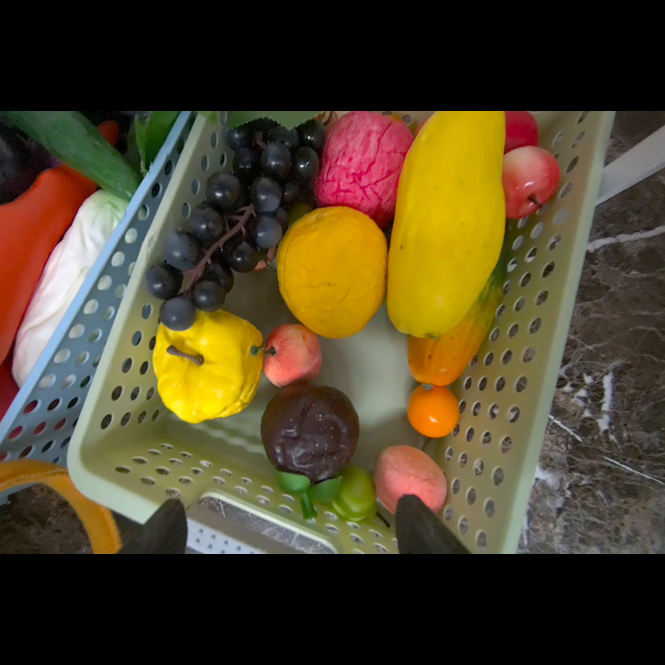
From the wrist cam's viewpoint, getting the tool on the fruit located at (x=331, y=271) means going up.
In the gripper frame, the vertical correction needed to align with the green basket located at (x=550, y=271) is 4.6 cm up.
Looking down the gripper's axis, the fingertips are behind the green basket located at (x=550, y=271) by 9.8 cm.
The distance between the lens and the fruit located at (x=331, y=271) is 16.0 cm.
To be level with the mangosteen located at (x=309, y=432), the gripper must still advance 6.5 cm.
